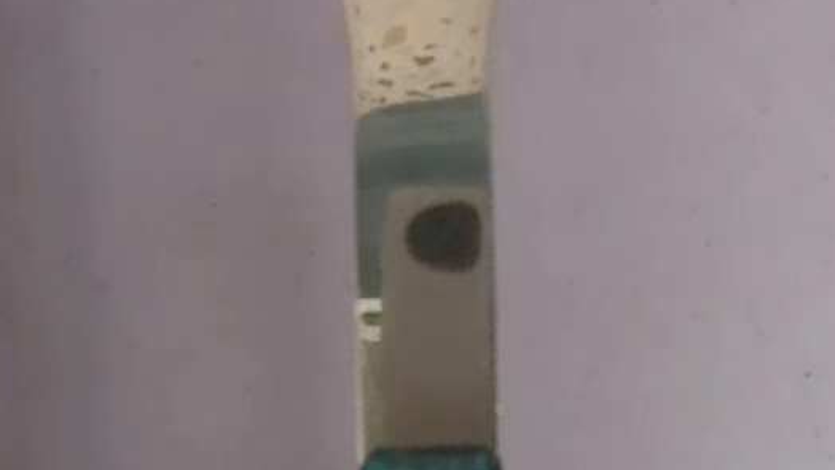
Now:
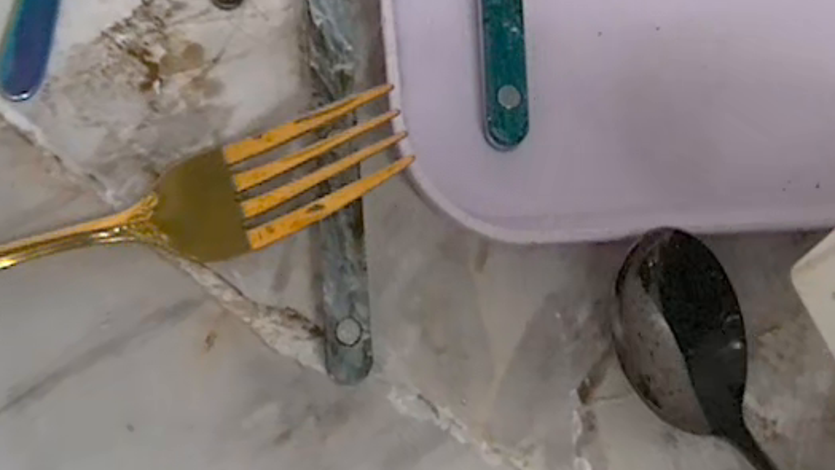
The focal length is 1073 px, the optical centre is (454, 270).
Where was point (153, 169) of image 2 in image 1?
out of view
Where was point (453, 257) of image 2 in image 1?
out of view
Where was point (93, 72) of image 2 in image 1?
out of view
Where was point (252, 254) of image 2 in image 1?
out of view
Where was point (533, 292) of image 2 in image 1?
out of view
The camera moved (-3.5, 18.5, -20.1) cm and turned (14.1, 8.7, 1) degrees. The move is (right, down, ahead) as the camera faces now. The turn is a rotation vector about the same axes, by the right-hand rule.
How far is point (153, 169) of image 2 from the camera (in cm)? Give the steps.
In image 1: out of view, so can't triangulate
Estimated depth ≈ 26.9 cm
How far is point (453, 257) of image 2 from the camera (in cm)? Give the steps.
In image 1: out of view, so can't triangulate
Estimated depth ≈ 28.1 cm
